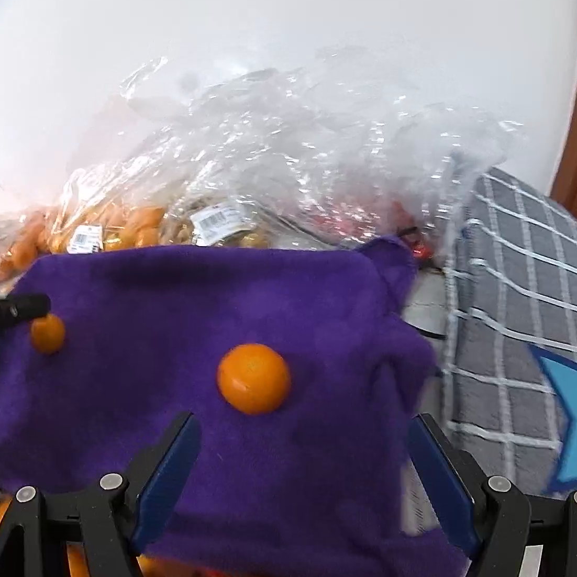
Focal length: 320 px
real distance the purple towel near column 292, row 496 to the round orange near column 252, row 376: 6.7 centimeters.
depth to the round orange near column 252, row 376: 17.0 centimeters.
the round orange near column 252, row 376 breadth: 4.1 centimeters.
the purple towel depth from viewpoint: 15.0 centimeters.
